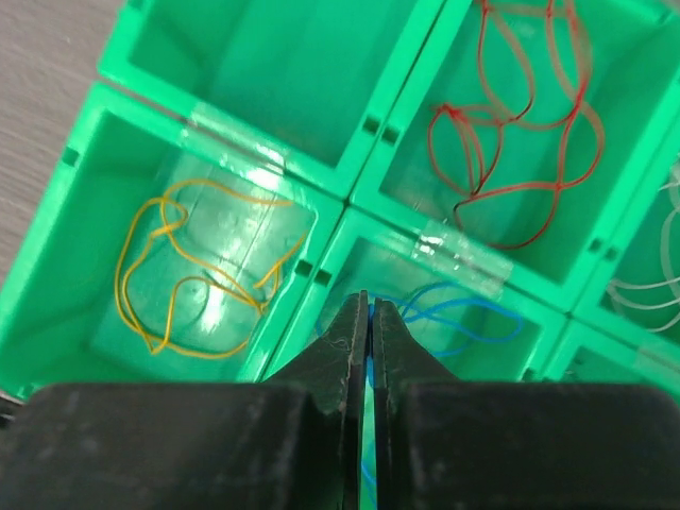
[request] How far is the spot at pixel 668,134 from where the picture was taken? No need to be exact.
[reply] 8in
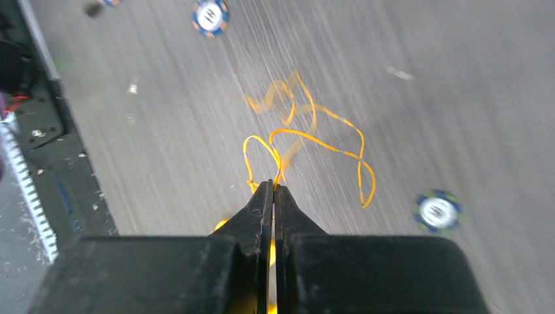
[request] How far is the spot at pixel 141,210 from where the picture was taken? No need to be exact.
[reply] 14in
